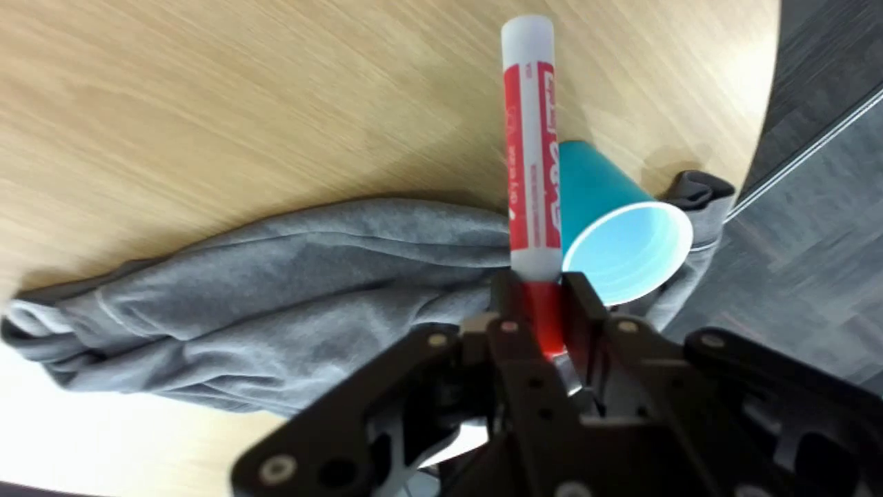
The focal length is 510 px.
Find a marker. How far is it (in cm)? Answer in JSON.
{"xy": [533, 159], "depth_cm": 16.4}
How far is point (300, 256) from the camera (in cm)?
43.4
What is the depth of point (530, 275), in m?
0.163
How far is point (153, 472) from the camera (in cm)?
62.7
